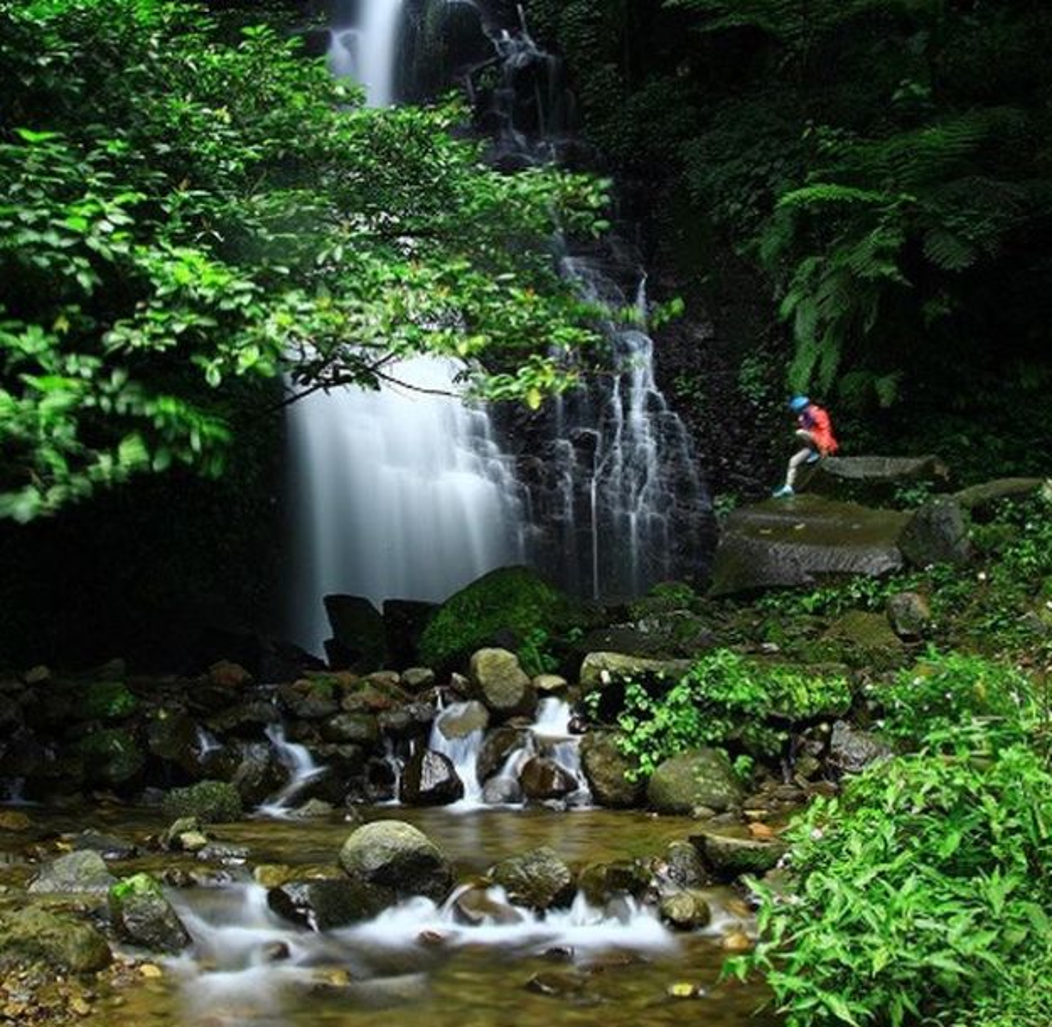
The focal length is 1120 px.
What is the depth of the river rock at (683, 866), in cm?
579.7
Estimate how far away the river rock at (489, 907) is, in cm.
546.5
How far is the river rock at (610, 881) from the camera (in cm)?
555.5
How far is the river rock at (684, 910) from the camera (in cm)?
531.2
